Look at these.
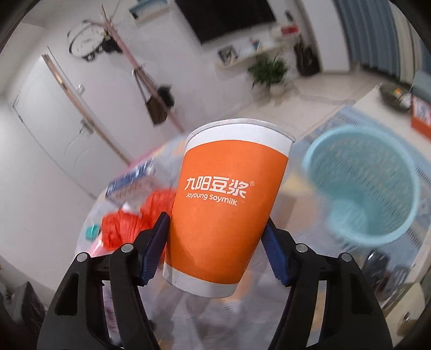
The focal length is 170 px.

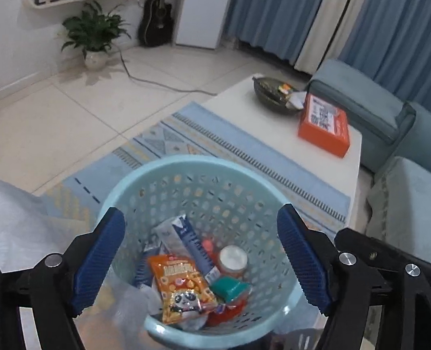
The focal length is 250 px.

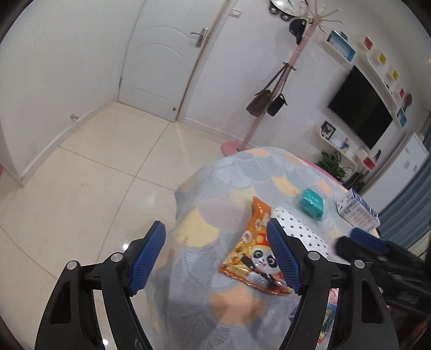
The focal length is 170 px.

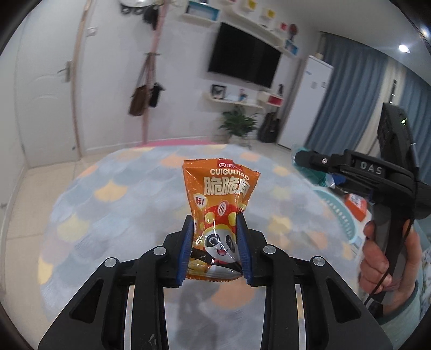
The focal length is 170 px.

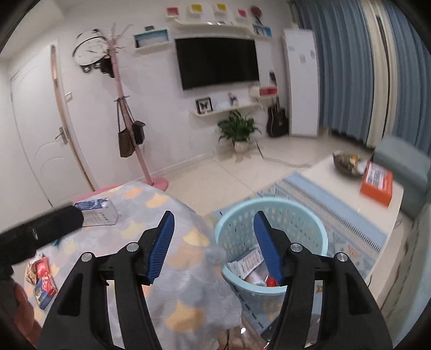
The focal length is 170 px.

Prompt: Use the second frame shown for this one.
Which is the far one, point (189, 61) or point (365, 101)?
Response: point (189, 61)

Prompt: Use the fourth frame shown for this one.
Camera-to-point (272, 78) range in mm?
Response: 1925 mm

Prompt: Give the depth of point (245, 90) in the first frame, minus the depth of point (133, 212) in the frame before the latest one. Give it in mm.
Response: 1499 mm

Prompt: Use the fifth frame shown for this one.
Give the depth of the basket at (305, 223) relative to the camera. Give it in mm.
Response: 379 mm

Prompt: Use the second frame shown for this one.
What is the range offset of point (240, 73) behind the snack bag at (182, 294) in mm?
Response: 1805 mm

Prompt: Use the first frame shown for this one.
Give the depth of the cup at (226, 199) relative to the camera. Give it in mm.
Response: 90 mm

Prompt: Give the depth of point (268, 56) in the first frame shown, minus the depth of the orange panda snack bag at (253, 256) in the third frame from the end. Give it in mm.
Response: 1378 mm

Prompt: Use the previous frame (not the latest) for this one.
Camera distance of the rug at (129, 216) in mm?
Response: 222 mm

